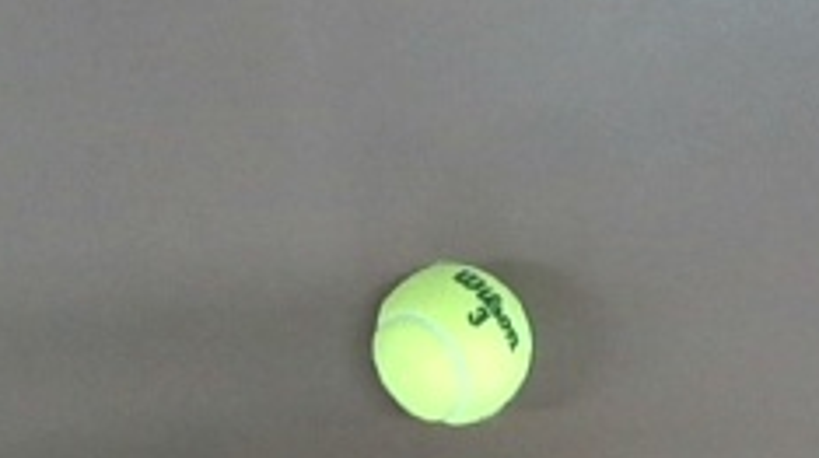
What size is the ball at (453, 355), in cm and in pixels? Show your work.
Actual span ≈ 6.7 cm
Opposite edges: (453, 263), (453, 424)
Span in the image = 424 - 263 = 161 px
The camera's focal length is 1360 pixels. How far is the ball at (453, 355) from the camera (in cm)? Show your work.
Depth = focal length * actual span / span in the image = 1360 * 6.7 / 161 = 56.6 cm
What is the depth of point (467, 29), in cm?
61.8
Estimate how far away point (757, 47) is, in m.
0.618
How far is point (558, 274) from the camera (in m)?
0.620
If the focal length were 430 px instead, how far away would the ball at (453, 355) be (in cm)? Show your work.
Depth = focal length * actual span / span in the image = 430 * 6.7 / 161 = 17.9 cm
